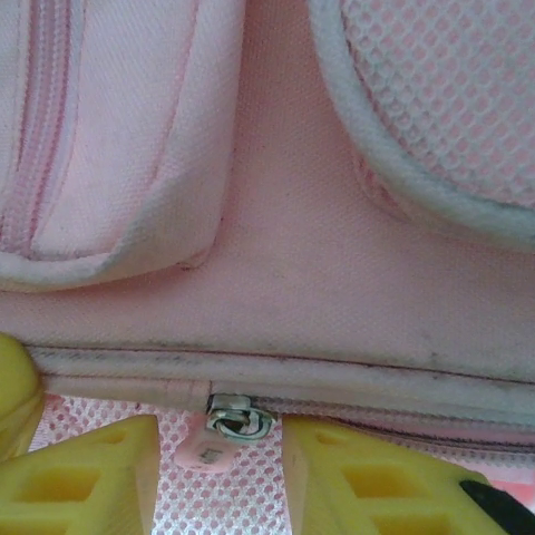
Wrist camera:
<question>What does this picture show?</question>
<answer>It is a close-up of a worn pink fabric bag with mesh panels and zippers, with the yellow fingers of a gripper near a metal zipper slider.</answer>
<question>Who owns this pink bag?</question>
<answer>I can't tell from the photo.</answer>
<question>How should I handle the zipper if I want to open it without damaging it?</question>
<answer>Pull the tab gently along the track.</answer>
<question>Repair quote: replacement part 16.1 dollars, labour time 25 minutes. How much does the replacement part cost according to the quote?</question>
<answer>The replacement part costs 16.1 dollars.</answer>
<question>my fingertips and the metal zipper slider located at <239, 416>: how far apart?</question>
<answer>0.6 in</answer>
